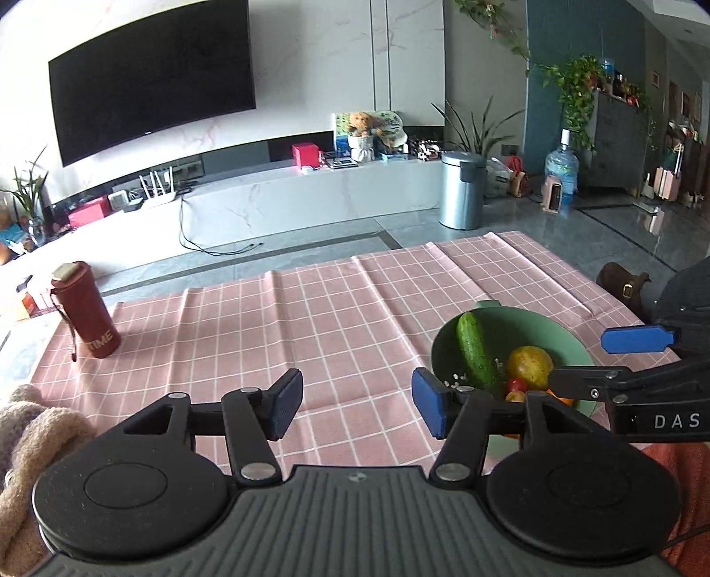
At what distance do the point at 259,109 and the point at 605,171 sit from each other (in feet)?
9.395

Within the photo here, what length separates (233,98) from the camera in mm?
1410

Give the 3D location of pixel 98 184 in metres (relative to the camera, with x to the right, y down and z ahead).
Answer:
(-1.549, -0.674, 1.455)

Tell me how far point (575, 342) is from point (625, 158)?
3.283 metres

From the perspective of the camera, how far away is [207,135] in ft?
5.127

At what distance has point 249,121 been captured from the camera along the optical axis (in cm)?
160.1

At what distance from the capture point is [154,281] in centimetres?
144.5

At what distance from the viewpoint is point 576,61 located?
171.0 centimetres

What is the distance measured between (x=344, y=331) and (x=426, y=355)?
0.128 metres

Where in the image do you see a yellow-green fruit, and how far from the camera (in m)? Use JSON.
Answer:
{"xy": [530, 366], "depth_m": 0.336}

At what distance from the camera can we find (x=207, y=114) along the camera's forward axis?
141.1 centimetres

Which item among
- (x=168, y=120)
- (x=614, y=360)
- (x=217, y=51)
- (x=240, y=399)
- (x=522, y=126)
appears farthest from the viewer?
(x=522, y=126)

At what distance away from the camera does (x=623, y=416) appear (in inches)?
3.95

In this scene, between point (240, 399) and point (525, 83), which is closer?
point (240, 399)

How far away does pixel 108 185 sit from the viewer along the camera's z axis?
149.7cm

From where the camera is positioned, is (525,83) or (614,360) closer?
(614,360)

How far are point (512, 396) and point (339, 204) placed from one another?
1632mm

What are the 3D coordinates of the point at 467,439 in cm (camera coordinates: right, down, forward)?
(2.7, 3.5, 7.2)

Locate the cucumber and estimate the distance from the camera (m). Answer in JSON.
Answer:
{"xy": [477, 353], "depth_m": 0.342}

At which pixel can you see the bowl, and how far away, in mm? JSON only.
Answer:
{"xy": [573, 337], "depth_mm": 337}
